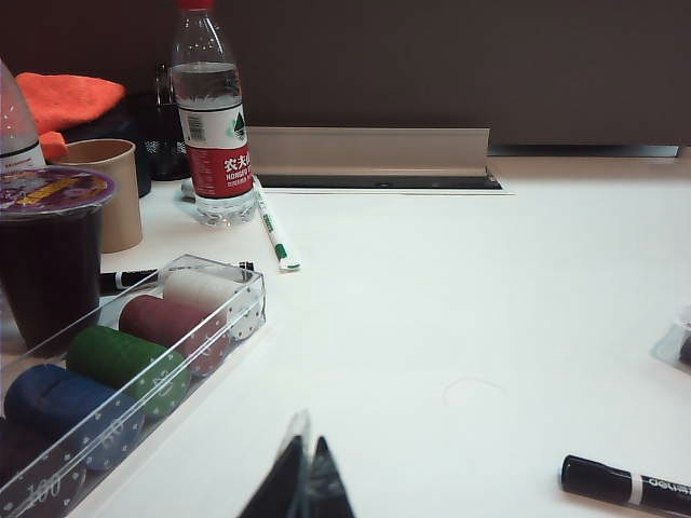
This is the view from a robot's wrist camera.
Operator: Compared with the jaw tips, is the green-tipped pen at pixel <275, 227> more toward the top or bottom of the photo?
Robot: Top
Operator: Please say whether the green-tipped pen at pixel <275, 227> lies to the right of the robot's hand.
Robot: Nope
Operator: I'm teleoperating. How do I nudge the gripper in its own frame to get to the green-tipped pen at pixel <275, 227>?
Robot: Left: 7.7 cm, down: 13.9 cm, forward: 40.1 cm
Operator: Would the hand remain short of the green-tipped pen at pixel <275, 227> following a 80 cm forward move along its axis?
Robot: Nope
